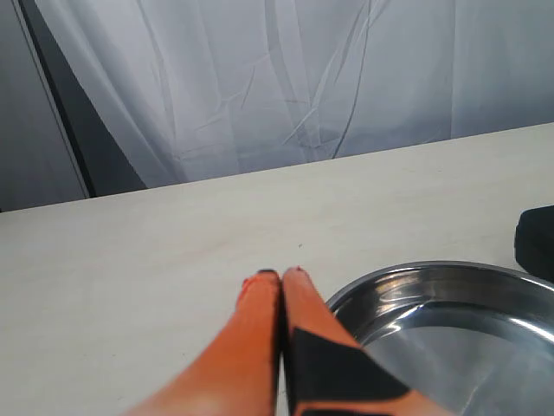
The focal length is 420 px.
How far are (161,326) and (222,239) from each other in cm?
15.5

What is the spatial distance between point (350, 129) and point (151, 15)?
0.393m

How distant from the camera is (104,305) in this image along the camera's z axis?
1.511ft

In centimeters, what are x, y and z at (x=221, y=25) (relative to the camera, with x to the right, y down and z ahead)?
(-8.9, -26.7, 70.0)

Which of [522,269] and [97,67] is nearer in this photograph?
[522,269]

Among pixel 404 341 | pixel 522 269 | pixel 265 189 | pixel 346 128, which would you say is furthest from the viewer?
pixel 346 128

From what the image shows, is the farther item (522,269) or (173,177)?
(173,177)

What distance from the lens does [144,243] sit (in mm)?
566

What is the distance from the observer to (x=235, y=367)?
71 millimetres

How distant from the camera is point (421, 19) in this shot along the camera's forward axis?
28.38 inches

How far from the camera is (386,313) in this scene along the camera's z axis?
0.378 m

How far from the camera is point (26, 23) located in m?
0.701

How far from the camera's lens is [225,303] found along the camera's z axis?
17.32 inches

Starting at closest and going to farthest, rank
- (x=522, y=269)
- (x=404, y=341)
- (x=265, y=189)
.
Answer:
(x=404, y=341) < (x=522, y=269) < (x=265, y=189)

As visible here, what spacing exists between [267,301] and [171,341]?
34.2 cm

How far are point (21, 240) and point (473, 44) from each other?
0.788 meters

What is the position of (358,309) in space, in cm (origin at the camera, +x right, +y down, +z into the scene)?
(7.1, 10.3, 36.4)

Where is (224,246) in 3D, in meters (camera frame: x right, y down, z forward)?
(-0.064, 0.073, 0.538)

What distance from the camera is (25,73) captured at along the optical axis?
0.730 metres

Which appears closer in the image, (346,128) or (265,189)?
(265,189)

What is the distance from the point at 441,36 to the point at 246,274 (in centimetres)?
54.2

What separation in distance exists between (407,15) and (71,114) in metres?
0.614

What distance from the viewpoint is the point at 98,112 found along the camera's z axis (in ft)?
2.498
